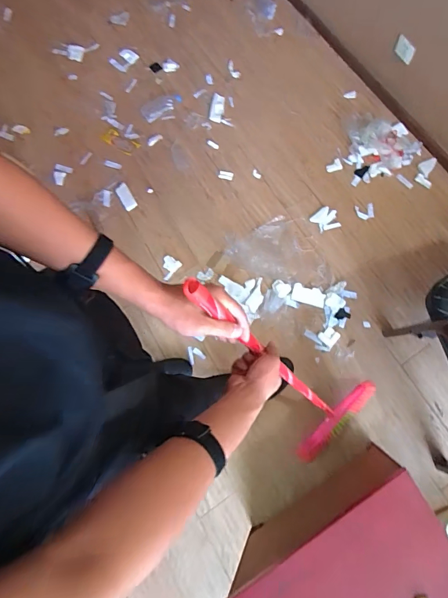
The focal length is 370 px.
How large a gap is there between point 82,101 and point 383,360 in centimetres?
173.2

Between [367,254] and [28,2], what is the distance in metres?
2.055

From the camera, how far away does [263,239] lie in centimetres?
148.5

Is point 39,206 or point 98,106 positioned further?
point 98,106

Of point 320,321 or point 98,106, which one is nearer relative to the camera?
point 320,321

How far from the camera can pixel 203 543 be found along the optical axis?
139.1 cm

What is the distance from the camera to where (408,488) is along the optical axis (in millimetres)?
853

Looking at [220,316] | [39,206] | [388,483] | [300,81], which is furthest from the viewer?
[300,81]

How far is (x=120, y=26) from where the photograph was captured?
1797mm

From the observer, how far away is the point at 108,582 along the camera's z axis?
0.369m

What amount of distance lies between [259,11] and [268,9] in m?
0.051

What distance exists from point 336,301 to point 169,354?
0.652 metres

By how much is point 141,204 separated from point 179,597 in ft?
4.443

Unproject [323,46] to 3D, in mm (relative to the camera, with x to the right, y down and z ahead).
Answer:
(478, -1212, 1558)

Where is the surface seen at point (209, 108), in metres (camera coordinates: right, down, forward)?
(-0.046, -0.886, 1.642)

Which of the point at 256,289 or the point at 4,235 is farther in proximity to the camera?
the point at 256,289

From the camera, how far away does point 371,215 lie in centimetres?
140.9

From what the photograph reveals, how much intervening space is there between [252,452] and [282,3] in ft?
6.584

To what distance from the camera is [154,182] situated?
164.3 cm

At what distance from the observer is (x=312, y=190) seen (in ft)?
4.917

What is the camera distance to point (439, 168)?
136.4 centimetres

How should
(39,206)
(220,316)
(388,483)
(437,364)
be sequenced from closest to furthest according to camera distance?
(39,206)
(220,316)
(388,483)
(437,364)

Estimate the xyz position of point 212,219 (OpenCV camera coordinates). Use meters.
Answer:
(-0.025, -0.352, 1.564)
